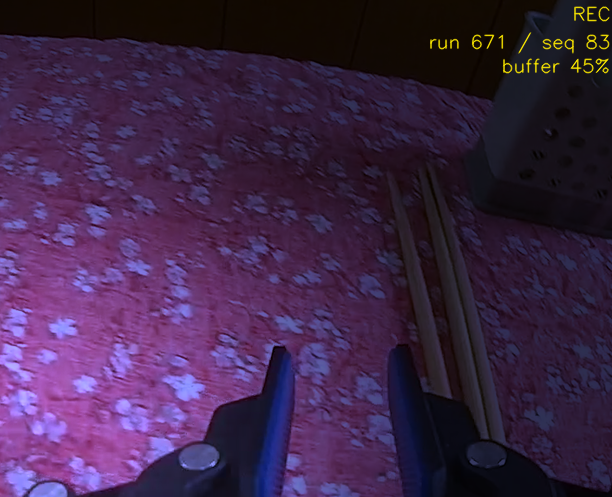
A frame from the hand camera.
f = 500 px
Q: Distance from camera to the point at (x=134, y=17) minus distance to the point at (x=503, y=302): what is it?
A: ~1020 mm
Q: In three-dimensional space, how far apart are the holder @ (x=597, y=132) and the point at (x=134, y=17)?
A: ~1345 mm
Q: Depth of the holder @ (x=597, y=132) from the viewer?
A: ~229 mm
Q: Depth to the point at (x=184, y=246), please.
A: ~225 mm
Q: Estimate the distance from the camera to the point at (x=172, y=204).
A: ~241 mm
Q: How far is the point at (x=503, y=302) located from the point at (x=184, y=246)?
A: ~155 mm
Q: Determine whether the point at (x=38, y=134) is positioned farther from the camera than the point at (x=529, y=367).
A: yep
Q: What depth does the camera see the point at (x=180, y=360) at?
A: ~186 mm
